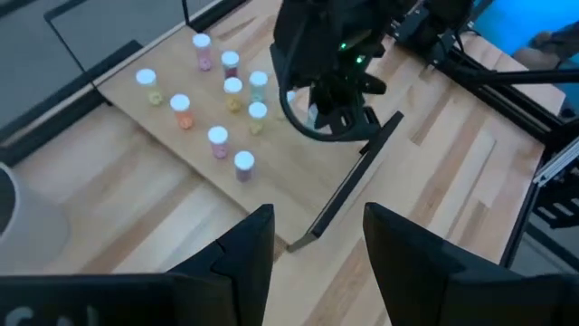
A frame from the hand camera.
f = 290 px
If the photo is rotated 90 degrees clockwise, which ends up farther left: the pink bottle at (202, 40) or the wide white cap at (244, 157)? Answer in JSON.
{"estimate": "the wide white cap"}
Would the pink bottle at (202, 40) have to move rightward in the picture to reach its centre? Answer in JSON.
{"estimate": "yes"}
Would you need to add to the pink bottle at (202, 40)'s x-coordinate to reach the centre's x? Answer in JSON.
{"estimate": "yes"}
